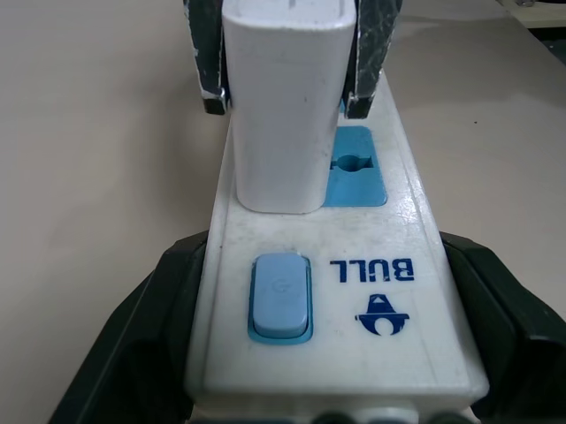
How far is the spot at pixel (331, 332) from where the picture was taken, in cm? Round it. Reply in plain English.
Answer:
The depth of the spot at pixel (331, 332) is 7 cm.
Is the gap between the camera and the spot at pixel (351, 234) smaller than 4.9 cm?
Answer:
no
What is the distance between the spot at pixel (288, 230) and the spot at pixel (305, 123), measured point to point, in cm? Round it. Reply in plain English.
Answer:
The distance from the spot at pixel (288, 230) to the spot at pixel (305, 123) is 3 cm.
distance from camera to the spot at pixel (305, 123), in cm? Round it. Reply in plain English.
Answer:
The camera sees the spot at pixel (305, 123) at a depth of 7 cm.
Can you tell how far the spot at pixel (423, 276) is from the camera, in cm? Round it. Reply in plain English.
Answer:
The estimated depth of the spot at pixel (423, 276) from the camera is 8 cm.
